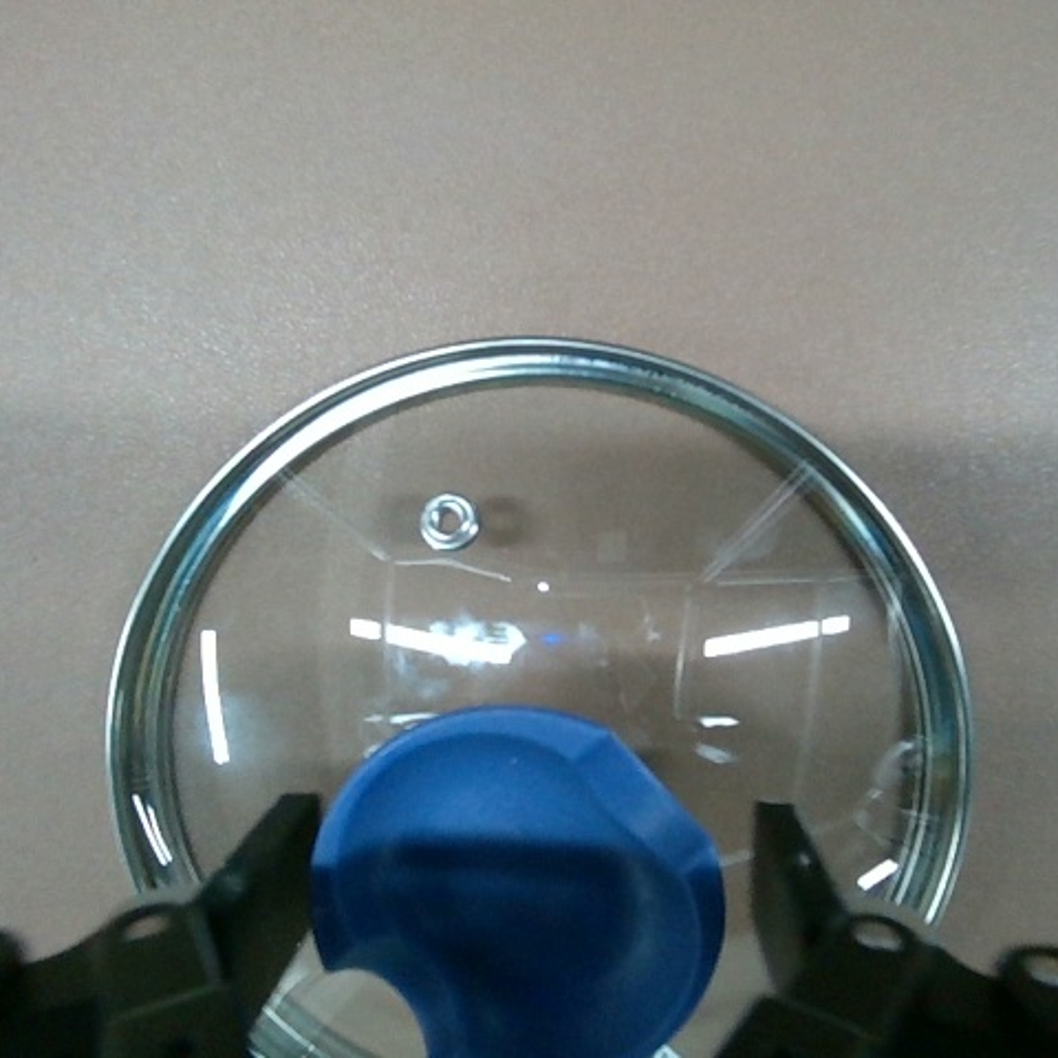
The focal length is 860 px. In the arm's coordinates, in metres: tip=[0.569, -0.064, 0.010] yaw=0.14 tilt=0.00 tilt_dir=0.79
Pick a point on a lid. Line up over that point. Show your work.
Lid: pixel (587, 530)
Spot straight below the gripper: (537, 861)
Error right in the picture ≈ 0.011 m
Error up in the picture ≈ 0.063 m
Picture right, in the arm's axes = (cos(yaw), sin(yaw)) = (cos(0.14), sin(0.14)) = (0.990, 0.140)
Picture up, in the arm's axes = (-sin(yaw), cos(yaw)) = (-0.140, 0.990)
Move = error right * picture right + error up * picture up = 0.011 * (0.990, 0.140) + 0.063 * (-0.140, 0.990) = (0.002, 0.064) m
Target = tip + move = (0.569, -0.064) + (0.002, 0.064) = (0.571, 0.000) m
Distance to move = sqrt(0.002^2 + 0.064^2) = 0.064 m
Lined up before moving (within 0.02 m)? 0.064 >= 0.02, so no
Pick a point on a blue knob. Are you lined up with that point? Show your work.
Blue knob: pixel (512, 871)
Spot straight below the gripper: (537, 861)
Error right in the picture ≈ 0.000 m
Error up in the picture ≈ 0.018 m
Picture right, in the arm's axes = (cos(yaw), sin(yaw)) = (cos(0.14), sin(0.14)) = (0.990, 0.140)
Picture up, in the arm's axes = (-sin(yaw), cos(yaw)) = (-0.140, 0.990)
Move = error right * picture right + error up * picture up = 0.000 * (0.990, 0.140) + 0.018 * (-0.140, 0.990) = (-0.003, 0.018) m
Target = tip + move = (0.569, -0.064) + (-0.003, 0.018) = (0.566, -0.046) m
Distance to move = sqrt((-0.003)^2 + 0.018^2) = 0.018 m
Lined up (within 0.02 m)? 0.018 < 0.02, so yes
